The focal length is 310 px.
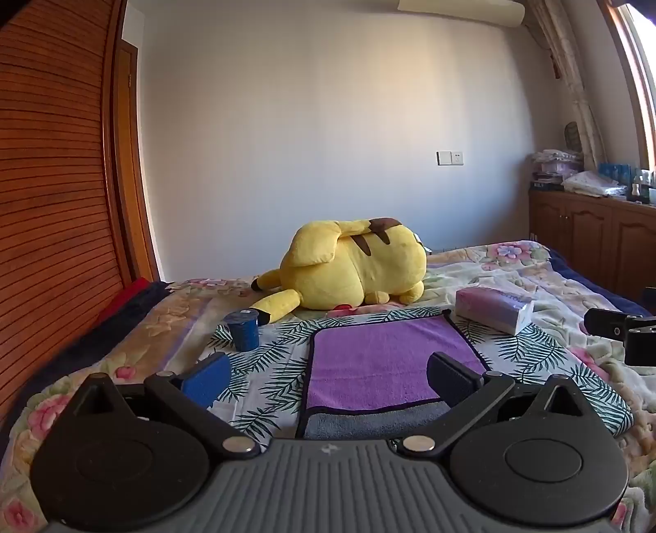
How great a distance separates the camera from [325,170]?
1.612m

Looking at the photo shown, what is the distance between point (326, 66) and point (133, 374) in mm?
1730

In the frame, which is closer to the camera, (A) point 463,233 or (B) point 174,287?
(B) point 174,287

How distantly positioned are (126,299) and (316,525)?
0.909 meters

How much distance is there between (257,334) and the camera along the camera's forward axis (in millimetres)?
557

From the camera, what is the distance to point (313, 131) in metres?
1.539

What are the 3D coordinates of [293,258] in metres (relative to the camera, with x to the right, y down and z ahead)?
(-0.087, -0.060, 0.695)

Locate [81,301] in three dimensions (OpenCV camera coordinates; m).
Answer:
(-0.629, 0.045, 0.576)

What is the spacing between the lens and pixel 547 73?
132.5 cm

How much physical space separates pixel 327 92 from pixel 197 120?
0.777m

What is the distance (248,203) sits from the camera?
5.459 ft

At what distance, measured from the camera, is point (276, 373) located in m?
0.475

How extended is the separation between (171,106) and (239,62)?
49.7 centimetres

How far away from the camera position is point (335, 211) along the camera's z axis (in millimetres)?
1686

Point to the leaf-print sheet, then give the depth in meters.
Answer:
(266, 360), 0.515 meters

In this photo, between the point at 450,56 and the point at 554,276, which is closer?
the point at 554,276

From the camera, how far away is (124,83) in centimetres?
123.3
